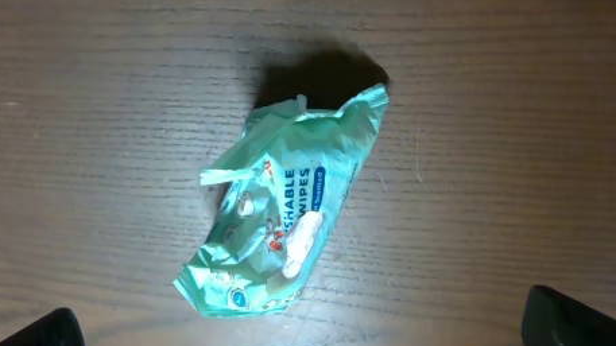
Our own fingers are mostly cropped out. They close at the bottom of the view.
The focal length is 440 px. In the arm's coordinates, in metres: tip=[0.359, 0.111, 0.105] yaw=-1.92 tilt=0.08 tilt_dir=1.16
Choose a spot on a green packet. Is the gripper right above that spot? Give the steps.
Green packet: pixel (294, 162)
Spot straight below the gripper: (305, 191)
Error right in the picture: about -0.004 m
Error up in the picture: about 0.011 m
Picture right, in the arm's axes = (cos(yaw), sin(yaw)) = (cos(-1.92), sin(-1.92)) = (-0.342, -0.940)
Picture up, in the arm's axes = (-sin(yaw), cos(yaw)) = (0.940, -0.342)
Move = error right * picture right + error up * picture up = -0.004 * (-0.342, -0.940) + 0.011 * (0.940, -0.342) = (0.012, 0.000) m
Goal = tip + move = (0.359, 0.111) + (0.012, 0.000) = (0.371, 0.111) m
Length of the move = sqrt(0.012^2 + 0.000^2) = 0.012 m
Lined up (within 0.02 m)? 0.012 < 0.02, so yes
